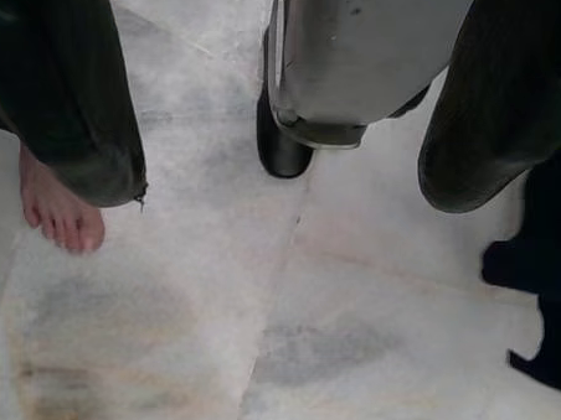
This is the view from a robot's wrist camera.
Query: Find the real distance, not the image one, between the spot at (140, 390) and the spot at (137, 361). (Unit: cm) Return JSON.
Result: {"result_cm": 3.7}
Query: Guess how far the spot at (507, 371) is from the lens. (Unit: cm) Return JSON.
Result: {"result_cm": 62.7}
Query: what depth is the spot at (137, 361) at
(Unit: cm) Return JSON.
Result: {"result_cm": 59.4}
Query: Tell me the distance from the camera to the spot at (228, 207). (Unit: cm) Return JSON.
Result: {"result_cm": 59.9}
